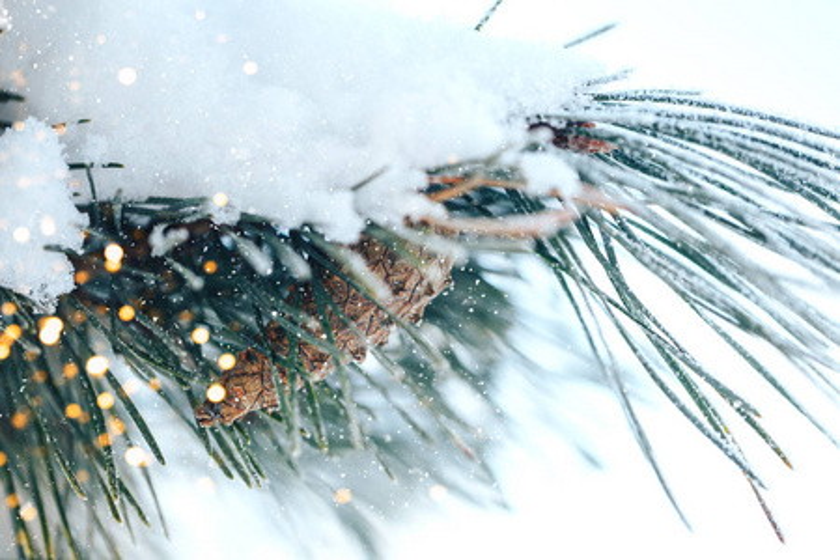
The small pine cone at (346, 338) sits 20.8 centimeters from the camera.
The spot at pixel (426, 96) lies at roughly 18.6 centimeters from the camera.
From where the picture was taken, the spot at pixel (152, 103) is about 18.9 centimeters away.
The spot at pixel (4, 329) sits 18.7 centimeters from the camera.
The direct distance between the spot at pixel (4, 329) and the small pine cone at (346, 338) works out to 6.6 centimeters.
The distance from the camera to the spot at pixel (165, 116) comes out to 18.9 centimeters.
